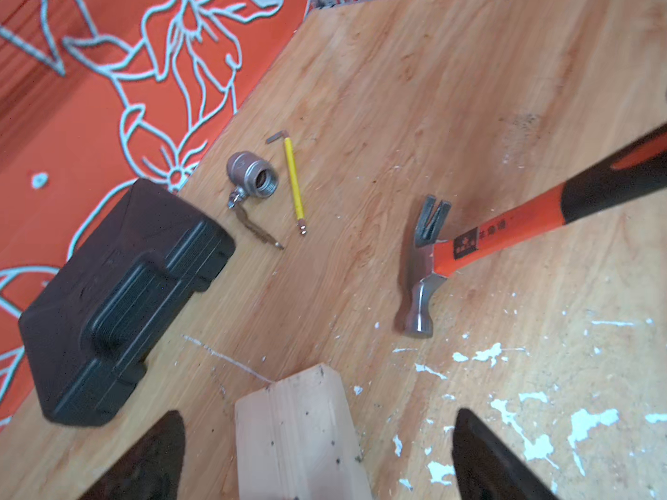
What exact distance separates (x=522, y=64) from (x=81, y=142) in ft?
1.717

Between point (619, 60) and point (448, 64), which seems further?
point (448, 64)

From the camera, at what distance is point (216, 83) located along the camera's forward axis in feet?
1.688

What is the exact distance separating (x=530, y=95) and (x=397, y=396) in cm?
29.8

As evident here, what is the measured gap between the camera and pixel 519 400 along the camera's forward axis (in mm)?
214

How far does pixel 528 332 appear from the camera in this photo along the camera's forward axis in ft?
0.754

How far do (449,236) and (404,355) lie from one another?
0.343 feet

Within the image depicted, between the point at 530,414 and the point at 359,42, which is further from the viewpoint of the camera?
the point at 359,42

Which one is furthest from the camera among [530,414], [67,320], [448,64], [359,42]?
[359,42]

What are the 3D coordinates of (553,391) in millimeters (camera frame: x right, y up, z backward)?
(139, -84, -210)

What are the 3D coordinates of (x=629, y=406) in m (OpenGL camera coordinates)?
(0.171, -0.085, -0.194)

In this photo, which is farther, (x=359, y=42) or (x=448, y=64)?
(x=359, y=42)

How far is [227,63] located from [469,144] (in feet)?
1.373

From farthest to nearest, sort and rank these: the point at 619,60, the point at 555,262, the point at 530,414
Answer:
1. the point at 619,60
2. the point at 555,262
3. the point at 530,414

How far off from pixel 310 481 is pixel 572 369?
0.179m

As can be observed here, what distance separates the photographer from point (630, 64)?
11.67 inches

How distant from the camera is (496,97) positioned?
0.338 m

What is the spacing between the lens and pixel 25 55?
32.8 centimetres

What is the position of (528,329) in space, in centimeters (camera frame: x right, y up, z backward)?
(13.5, -5.2, -23.0)

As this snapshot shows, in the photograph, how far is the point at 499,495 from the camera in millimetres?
74

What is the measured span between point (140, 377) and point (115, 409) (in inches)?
1.40

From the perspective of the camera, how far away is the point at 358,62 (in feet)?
1.525

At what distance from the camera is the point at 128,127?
42.7 cm
